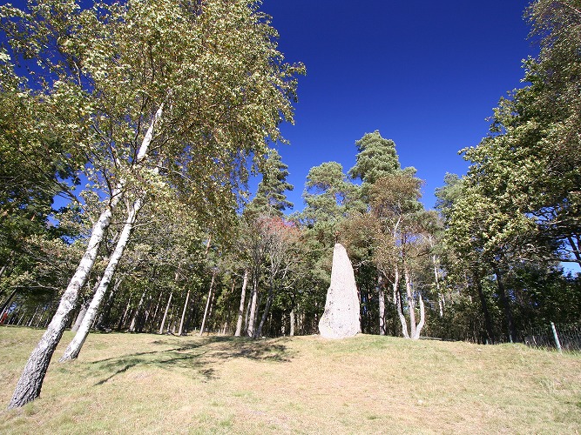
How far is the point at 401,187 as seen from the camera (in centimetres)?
2128

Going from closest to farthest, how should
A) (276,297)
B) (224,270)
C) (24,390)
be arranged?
(24,390)
(224,270)
(276,297)

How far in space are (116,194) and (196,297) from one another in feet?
86.3

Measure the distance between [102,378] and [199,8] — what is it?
1232 centimetres

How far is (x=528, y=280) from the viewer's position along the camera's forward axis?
1631 cm

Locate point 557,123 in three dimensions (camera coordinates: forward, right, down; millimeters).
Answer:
(10382, 10560, -3698)

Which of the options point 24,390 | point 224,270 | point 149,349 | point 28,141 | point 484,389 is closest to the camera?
point 24,390

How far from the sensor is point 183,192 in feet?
32.2

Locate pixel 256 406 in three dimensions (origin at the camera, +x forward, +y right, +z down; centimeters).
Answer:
(659, -82, 463)

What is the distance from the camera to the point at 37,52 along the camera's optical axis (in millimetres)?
6908

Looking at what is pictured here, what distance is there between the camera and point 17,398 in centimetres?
548

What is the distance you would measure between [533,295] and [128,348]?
25899 mm

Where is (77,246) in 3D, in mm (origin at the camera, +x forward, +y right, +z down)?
(17819, -13864, 1899)

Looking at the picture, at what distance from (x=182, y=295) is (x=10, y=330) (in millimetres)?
14722

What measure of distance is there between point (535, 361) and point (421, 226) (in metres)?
13.2

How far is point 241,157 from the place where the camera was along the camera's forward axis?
9.86 m

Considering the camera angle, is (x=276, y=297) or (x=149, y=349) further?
(x=276, y=297)

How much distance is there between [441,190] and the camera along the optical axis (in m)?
30.6

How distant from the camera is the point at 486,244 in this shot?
11.8 metres

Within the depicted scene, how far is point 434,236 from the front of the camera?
1001 inches

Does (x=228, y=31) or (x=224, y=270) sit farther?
(x=224, y=270)

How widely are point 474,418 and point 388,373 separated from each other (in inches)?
203

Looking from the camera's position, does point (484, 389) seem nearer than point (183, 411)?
No
